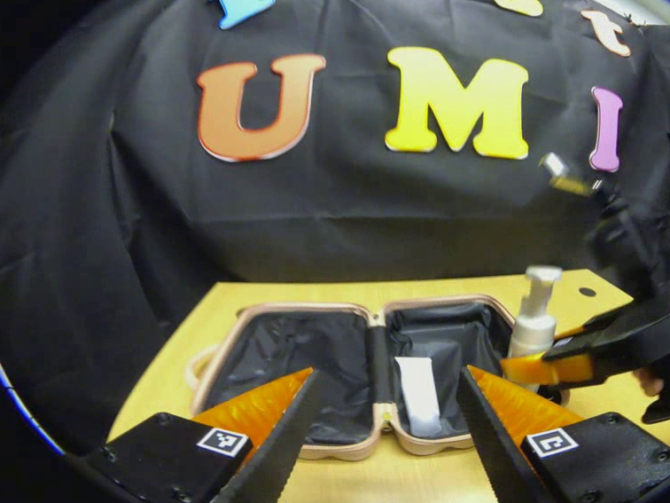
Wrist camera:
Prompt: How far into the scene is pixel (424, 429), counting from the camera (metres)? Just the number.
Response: 0.249

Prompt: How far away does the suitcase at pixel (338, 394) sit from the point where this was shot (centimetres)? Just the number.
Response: 30.1

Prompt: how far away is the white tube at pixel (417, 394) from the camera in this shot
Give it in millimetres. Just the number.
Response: 310

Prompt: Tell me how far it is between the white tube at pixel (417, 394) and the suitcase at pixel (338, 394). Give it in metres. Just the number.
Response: 0.105

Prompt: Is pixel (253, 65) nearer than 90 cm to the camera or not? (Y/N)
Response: Y

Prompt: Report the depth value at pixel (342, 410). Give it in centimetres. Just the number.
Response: 27.5

